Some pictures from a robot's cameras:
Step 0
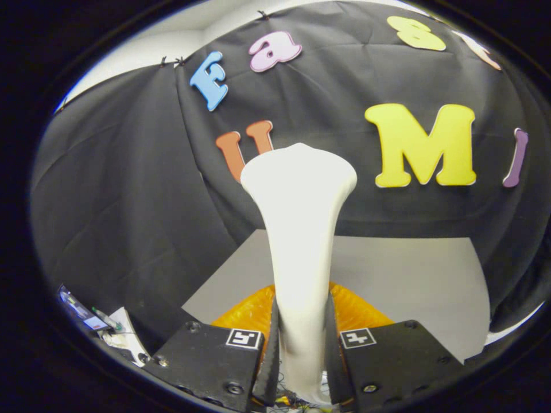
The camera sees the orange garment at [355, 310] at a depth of eighty-six millimetres.
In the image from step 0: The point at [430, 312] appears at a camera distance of one hundred forty-three millimetres.
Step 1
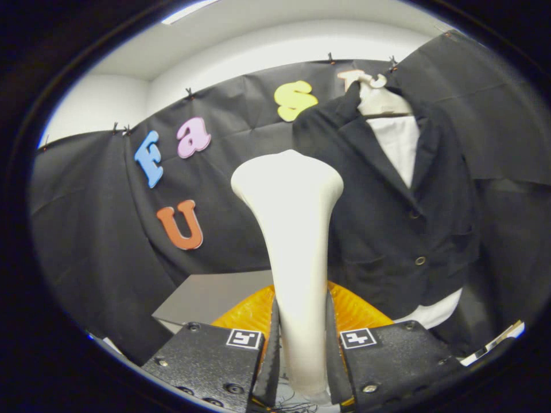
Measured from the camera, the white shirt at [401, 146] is two hundred eighty-five millimetres away.
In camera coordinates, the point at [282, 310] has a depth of one hundred millimetres.
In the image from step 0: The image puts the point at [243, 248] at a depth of four hundred forty-three millimetres.
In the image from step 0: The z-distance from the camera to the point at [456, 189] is three hundred seventy-six millimetres.
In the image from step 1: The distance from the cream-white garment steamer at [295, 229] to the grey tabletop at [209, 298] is five hundred thirty-six millimetres.
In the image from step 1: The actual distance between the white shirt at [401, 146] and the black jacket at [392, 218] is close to one hundred sixty-eight millimetres.
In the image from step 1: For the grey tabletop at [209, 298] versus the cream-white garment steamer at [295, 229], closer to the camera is the cream-white garment steamer.
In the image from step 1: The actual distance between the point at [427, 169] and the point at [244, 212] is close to seven hundred forty-nine millimetres.
